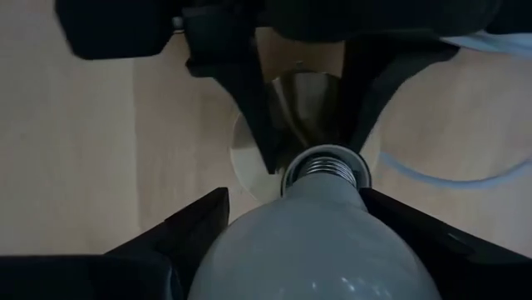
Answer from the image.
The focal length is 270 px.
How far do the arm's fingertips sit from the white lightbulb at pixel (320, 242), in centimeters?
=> 5.0 centimeters.
